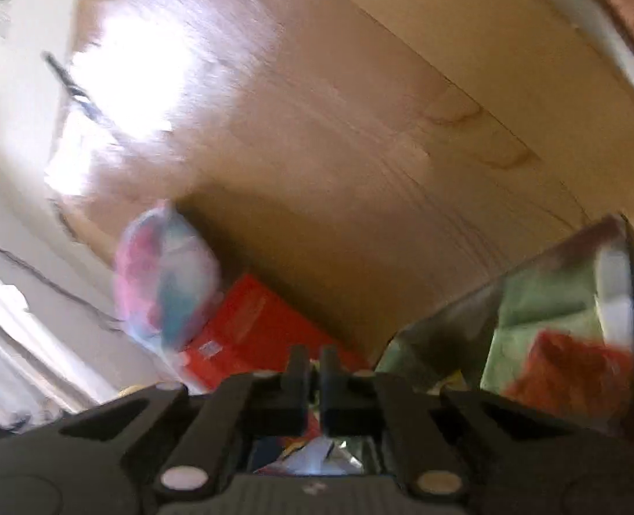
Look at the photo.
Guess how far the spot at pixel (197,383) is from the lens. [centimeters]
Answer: approx. 45.1 cm
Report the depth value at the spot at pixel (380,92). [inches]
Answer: approx. 11.4 in
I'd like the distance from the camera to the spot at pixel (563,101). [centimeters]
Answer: approx. 23.8 cm
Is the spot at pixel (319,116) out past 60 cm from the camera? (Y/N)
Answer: N
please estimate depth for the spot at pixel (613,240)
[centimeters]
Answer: approx. 17.7 cm
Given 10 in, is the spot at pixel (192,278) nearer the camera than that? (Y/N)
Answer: N
